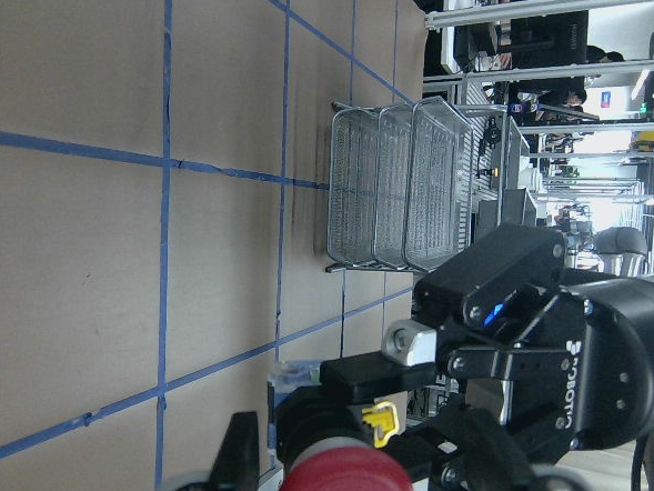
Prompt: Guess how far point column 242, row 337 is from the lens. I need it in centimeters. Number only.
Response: 67.9

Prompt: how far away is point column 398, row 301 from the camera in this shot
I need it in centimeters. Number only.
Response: 129.2

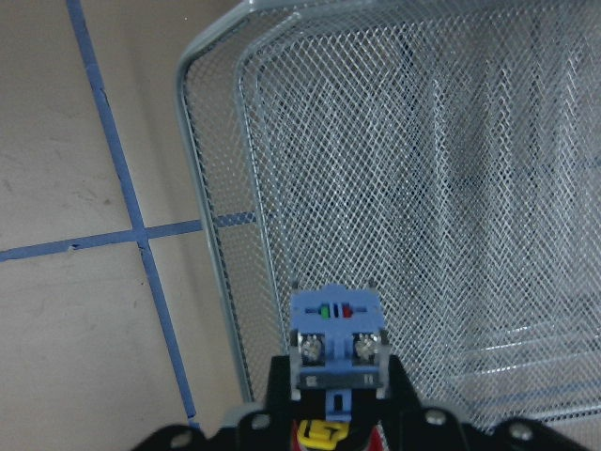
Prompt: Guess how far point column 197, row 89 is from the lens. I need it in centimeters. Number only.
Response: 33.4

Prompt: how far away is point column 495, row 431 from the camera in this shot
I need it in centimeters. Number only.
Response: 10.7

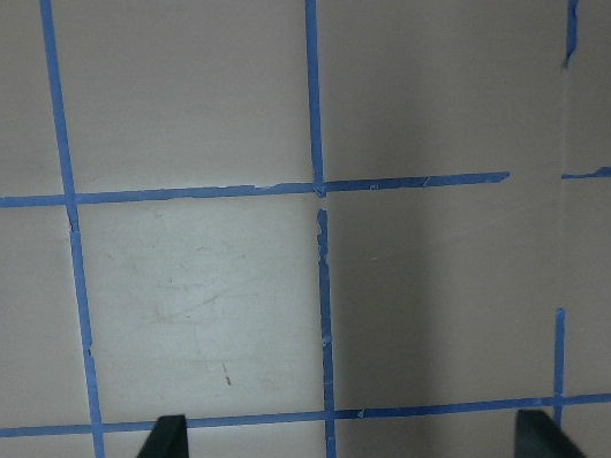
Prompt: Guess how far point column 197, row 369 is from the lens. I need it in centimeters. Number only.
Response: 54.4

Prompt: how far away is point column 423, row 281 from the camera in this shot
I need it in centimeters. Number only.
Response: 53.5

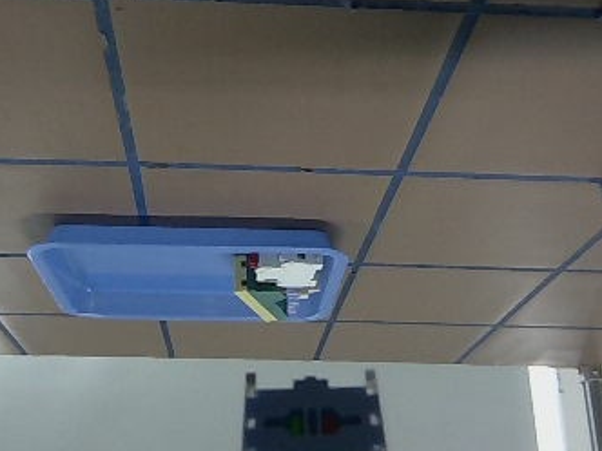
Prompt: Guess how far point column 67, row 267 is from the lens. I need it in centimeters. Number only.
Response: 95.4

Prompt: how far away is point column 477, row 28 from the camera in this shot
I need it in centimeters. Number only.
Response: 56.3

